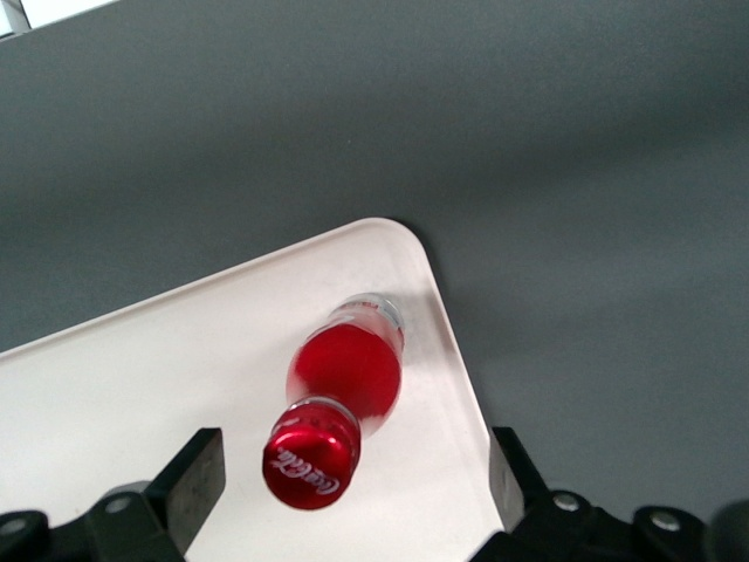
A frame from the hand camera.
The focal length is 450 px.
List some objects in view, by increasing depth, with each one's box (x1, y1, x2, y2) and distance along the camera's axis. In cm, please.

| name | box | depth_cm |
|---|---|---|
| red Coca-Cola bottle | [262, 294, 404, 509] | 17.6 |
| white tray | [0, 219, 522, 562] | 31.6 |

